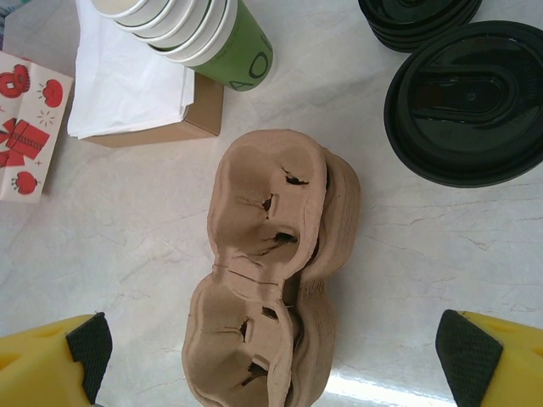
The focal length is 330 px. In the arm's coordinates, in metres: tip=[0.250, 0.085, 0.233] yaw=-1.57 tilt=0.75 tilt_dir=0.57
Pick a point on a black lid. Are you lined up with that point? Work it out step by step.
Black lid: at (464, 105)
Going straight down, the gripper lands at: (388, 278)
Error right in the picture ≈ 0.060 m
Error up in the picture ≈ 0.096 m
Picture right, in the arm's axes = (cos(yaw), sin(yaw)) = (cos(-1.57), sin(-1.57)) = (0.001, -1.000)
Picture up, in the arm's axes = (-sin(yaw), cos(yaw)) = (1.000, 0.001)
Move = error right · picture right + error up · picture up = 0.060 · (0.001, -1.000) + 0.096 · (1.000, 0.001) = (0.096, -0.060) m
Goal = tip + move = (0.250, 0.085) + (0.096, -0.060) = (0.346, 0.025) m
Distance to move = √(0.096² + (-0.060)²) = 0.113 m
Lined up (within 0.02 m)? 0.113 ≥ 0.02, so no
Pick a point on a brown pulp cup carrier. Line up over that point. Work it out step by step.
Brown pulp cup carrier: at (283, 216)
Going straight down, the gripper lands at: (388, 278)
Error right in the picture ≈ -0.070 m
Error up in the picture ≈ 0.053 m
Picture right, in the arm's axes = (cos(yaw), sin(yaw)) = (cos(-1.57), sin(-1.57)) = (0.001, -1.000)
Picture up, in the arm's axes = (-sin(yaw), cos(yaw)) = (1.000, 0.001)
Move = error right · picture right + error up · picture up = -0.070 · (0.001, -1.000) + 0.053 · (1.000, 0.001) = (0.053, 0.070) m
Goal = tip + move = (0.250, 0.085) + (0.053, 0.070) = (0.303, 0.155) m
Distance to move = √(0.053² + 0.070²) = 0.088 m
Lined up already (within 0.02 m)? 0.088 ≥ 0.02, so no
